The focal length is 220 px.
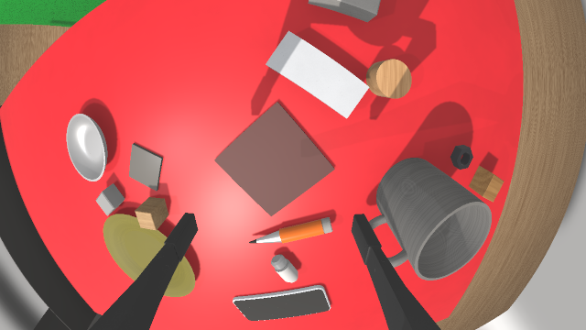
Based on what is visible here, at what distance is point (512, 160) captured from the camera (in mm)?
219

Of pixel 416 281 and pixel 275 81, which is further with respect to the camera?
pixel 416 281

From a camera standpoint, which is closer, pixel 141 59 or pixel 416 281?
pixel 141 59

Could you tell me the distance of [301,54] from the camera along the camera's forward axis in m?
0.162

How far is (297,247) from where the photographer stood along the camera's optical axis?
260 millimetres

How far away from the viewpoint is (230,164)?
0.712 feet

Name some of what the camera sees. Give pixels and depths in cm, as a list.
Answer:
- mug (422, 210): 15.0 cm
- marker (298, 232): 23.3 cm
- block (318, 74): 16.7 cm
- cylinder (389, 79): 16.4 cm
- tile (274, 160): 21.6 cm
- plug (285, 269): 24.8 cm

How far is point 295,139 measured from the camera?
0.683ft

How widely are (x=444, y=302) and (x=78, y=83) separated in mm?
759

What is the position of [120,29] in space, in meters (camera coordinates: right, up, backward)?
(-0.199, 0.156, -0.163)

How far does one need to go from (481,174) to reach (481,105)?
0.291 feet

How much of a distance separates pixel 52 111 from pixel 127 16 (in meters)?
0.215

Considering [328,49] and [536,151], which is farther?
[536,151]

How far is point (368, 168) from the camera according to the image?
0.730 ft

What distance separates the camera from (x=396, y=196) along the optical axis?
19.0 cm

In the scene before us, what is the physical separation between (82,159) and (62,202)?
169 millimetres

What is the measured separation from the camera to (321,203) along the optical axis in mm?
238

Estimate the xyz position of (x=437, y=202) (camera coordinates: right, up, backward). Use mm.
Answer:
(111, -29, -142)
